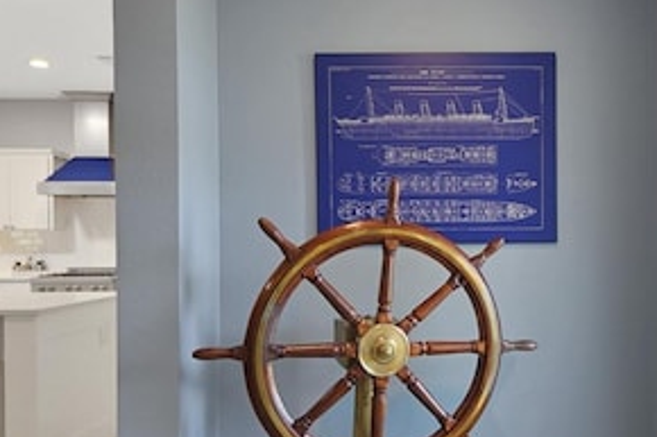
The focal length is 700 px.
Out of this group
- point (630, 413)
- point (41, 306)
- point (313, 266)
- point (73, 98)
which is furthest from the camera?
point (73, 98)

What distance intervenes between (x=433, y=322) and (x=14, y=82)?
15.5 ft

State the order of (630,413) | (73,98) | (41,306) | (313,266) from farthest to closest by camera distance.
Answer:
(73,98)
(41,306)
(630,413)
(313,266)

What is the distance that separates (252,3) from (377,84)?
49 cm

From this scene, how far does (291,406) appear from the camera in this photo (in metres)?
2.39

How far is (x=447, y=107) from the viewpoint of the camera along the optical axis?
2.34 metres

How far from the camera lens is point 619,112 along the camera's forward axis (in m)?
2.26

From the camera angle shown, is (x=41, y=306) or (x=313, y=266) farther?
(x=41, y=306)

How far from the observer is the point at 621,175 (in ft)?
7.35

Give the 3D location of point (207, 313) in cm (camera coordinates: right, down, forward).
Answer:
(-37, 31, 233)

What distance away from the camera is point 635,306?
7.27ft

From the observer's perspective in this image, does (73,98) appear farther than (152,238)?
Yes

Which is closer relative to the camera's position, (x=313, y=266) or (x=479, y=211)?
(x=313, y=266)

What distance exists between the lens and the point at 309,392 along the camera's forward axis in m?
2.38

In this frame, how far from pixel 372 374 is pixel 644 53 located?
141 centimetres

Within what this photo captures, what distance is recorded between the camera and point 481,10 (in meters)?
2.35

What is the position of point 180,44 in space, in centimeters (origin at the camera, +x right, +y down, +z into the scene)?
(-40, -49, 216)

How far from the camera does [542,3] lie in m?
2.32

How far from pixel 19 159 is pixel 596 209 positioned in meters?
5.25

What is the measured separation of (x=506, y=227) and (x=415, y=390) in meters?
0.70

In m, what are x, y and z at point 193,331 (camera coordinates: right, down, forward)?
(-0.39, 0.35, 2.21)

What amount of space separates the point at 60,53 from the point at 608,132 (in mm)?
3918

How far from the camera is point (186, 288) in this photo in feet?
7.13
